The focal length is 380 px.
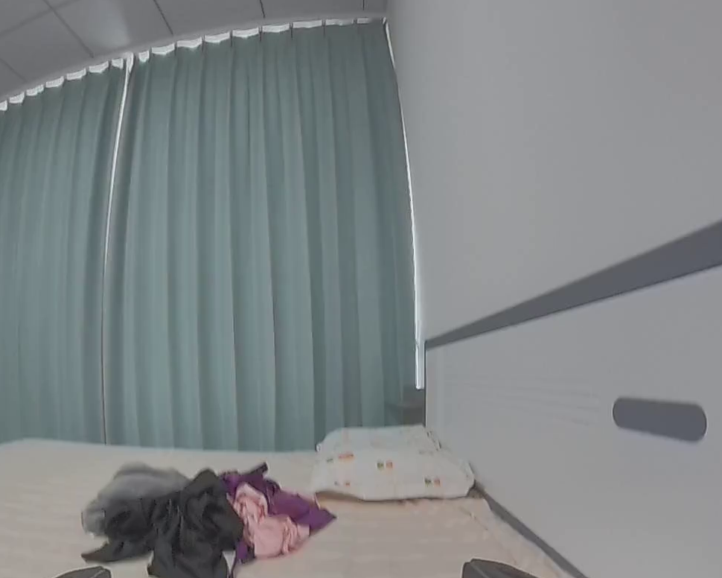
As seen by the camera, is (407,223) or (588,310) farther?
(407,223)

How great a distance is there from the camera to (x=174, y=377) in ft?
6.013

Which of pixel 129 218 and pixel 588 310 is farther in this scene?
pixel 129 218

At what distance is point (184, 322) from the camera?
1.896 metres

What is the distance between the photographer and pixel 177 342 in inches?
73.73

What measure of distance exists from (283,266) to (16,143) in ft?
7.447

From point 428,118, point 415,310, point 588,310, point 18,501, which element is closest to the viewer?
point 588,310

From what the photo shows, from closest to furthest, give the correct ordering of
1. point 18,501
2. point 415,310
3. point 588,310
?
point 588,310 → point 18,501 → point 415,310

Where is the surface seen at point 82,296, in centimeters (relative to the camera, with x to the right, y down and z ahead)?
(-158.8, -2.4, 188.4)

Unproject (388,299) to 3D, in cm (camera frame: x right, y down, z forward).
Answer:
(13.9, 5.3, 199.8)

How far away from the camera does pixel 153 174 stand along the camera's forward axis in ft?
6.760

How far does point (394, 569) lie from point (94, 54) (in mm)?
3234

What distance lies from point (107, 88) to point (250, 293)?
1.822m

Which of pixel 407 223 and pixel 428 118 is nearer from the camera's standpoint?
pixel 428 118

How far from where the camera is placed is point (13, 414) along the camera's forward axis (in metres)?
1.697

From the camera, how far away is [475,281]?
1087 mm

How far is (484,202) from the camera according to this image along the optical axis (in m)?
1.015

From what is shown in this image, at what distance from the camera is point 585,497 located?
19.21 inches

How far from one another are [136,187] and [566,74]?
219.4cm

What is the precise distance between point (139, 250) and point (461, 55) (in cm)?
180.7

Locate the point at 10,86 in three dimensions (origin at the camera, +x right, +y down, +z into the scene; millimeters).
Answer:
(-2475, -1732, 2078)

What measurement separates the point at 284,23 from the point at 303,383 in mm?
2250

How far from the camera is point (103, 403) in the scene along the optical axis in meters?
1.766
